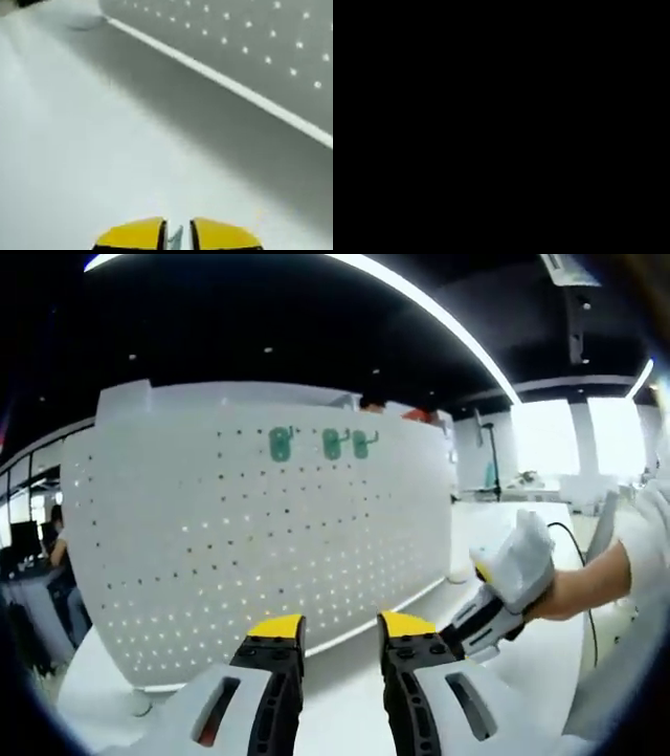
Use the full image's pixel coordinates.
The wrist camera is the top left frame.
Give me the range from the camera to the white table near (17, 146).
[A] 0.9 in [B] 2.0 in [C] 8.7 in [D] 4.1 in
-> [C]
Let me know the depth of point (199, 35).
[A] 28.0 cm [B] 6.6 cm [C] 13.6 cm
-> [A]
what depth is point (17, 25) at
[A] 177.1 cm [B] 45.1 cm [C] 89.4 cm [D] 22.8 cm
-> [B]
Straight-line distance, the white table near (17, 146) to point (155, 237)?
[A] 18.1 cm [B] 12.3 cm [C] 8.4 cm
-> [A]
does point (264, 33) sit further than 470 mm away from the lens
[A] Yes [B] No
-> [B]
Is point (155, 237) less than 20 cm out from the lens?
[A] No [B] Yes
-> [B]
